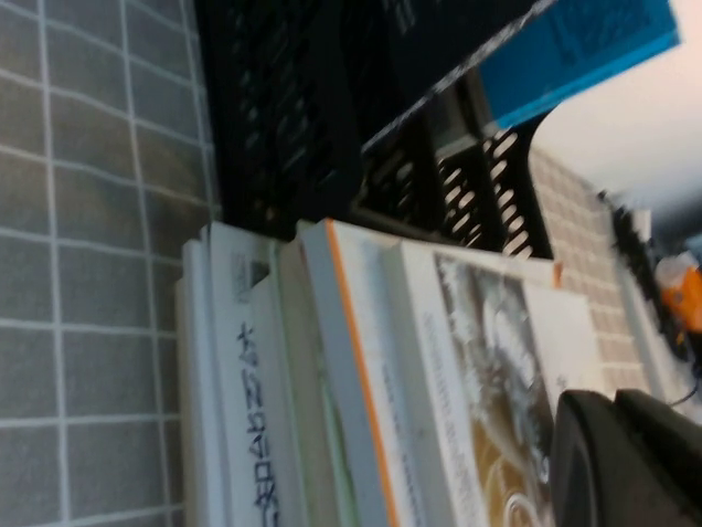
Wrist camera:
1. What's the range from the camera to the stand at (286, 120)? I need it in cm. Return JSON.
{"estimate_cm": 36.4}
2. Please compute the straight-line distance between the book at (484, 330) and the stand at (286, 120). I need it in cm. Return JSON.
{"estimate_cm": 15.6}
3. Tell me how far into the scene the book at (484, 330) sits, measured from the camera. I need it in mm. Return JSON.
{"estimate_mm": 360}
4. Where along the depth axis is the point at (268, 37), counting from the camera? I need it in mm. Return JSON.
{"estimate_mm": 393}
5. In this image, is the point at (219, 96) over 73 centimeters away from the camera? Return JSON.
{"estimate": false}
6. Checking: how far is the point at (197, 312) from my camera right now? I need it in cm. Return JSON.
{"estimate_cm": 30.4}
